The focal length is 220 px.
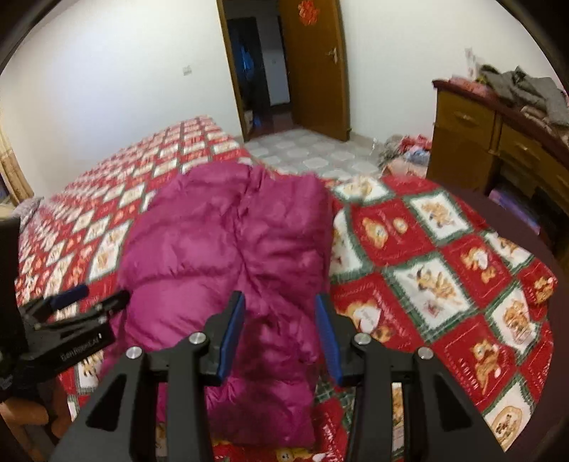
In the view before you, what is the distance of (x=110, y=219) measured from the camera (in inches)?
15.20

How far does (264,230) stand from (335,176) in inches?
54.86

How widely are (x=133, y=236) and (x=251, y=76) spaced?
374.6 cm

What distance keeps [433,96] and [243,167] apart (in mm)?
1460

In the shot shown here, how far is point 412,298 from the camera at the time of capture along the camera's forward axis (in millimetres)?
172

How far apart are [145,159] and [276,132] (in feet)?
6.68

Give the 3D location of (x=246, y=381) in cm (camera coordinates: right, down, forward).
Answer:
(-1.7, 7.5, 10.3)

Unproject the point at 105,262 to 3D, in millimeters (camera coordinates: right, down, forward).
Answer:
(-298, 32, 292)

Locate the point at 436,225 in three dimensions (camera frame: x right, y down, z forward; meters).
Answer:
(0.201, -0.024, 0.222)

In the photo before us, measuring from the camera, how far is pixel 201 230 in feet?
0.56

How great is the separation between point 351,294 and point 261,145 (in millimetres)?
2117

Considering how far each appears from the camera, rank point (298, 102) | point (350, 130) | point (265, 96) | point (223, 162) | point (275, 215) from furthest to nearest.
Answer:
point (265, 96) → point (298, 102) → point (350, 130) → point (223, 162) → point (275, 215)

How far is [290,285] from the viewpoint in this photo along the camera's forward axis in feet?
0.45

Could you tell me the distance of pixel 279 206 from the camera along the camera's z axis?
0.572ft

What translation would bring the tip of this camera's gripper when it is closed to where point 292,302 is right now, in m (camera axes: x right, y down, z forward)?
(0.009, 0.000, 0.005)

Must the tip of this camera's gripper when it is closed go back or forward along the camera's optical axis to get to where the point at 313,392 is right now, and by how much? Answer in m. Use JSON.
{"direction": "back", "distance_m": 0.024}

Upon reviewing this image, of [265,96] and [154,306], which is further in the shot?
[265,96]

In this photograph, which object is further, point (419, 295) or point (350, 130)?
point (350, 130)

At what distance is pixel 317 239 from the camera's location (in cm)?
15.9

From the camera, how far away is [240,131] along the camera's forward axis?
2.06 metres

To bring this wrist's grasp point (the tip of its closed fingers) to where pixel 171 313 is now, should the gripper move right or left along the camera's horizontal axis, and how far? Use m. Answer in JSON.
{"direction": "left", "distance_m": 0.071}

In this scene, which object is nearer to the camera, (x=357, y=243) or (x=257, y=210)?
(x=257, y=210)

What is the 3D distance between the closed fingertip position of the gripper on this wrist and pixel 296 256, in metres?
0.04

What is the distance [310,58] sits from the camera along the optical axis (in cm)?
153.8

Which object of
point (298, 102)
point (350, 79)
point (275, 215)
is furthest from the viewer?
point (298, 102)

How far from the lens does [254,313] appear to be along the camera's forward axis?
12.6cm

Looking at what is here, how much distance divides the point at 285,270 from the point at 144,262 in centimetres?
12.5
